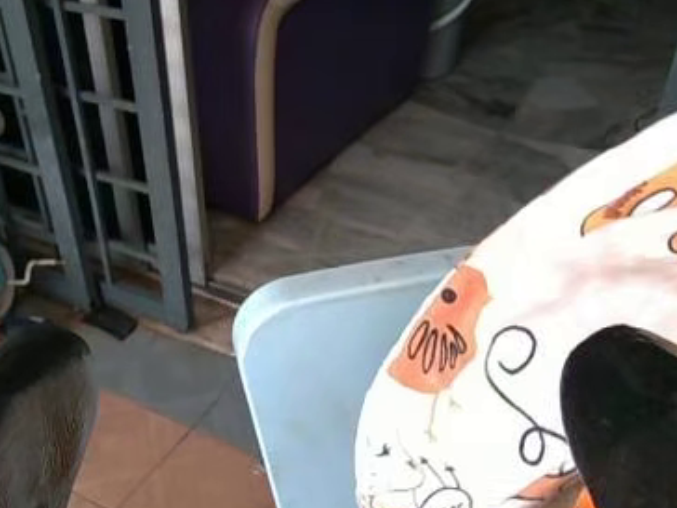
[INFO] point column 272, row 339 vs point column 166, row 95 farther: point column 166, row 95
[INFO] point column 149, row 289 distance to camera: 1262 mm
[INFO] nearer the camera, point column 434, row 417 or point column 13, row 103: point column 434, row 417
